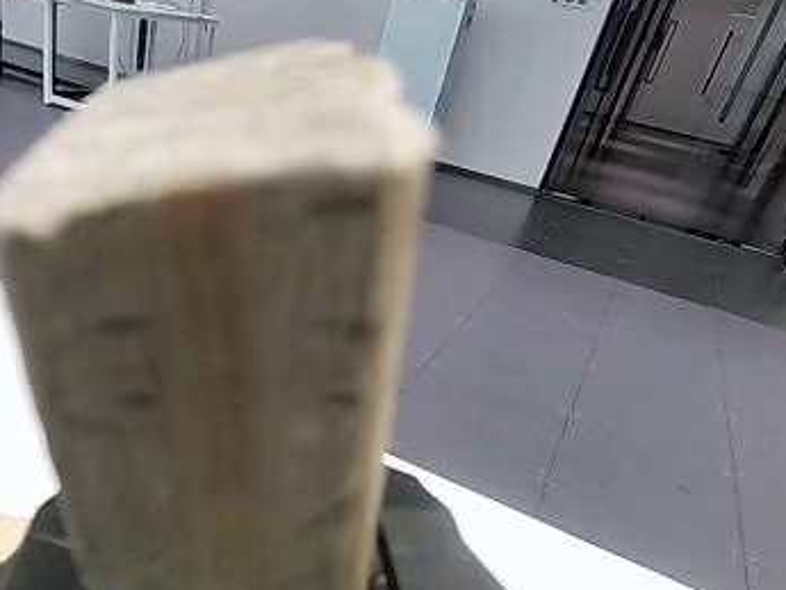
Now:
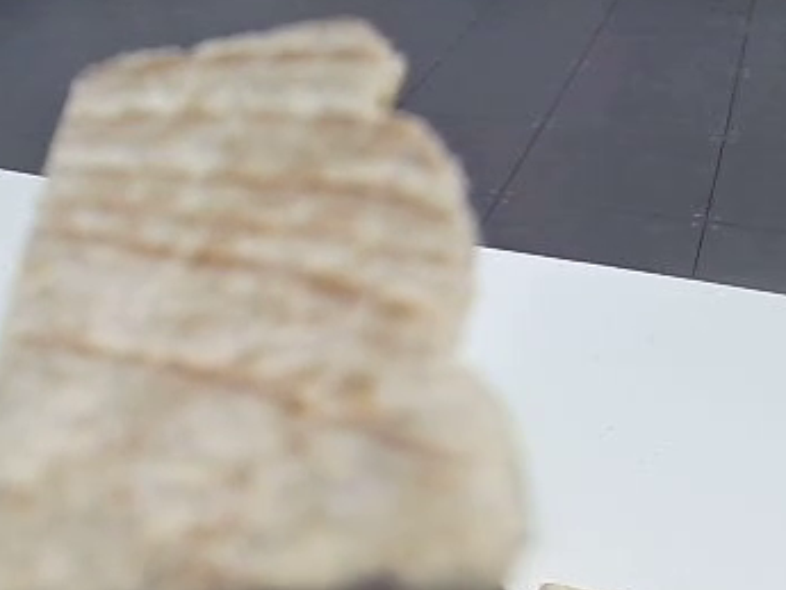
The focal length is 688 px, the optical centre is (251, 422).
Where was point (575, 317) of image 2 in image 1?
hidden
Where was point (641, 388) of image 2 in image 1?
out of view
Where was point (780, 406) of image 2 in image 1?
out of view
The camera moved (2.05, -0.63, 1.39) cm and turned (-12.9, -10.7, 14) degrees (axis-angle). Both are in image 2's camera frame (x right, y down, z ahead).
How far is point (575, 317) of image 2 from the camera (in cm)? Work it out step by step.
In image 1: hidden, so can't triangulate
Depth ~ 38.5 cm
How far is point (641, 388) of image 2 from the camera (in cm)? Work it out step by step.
In image 1: out of view, so can't triangulate
Depth ~ 34.2 cm
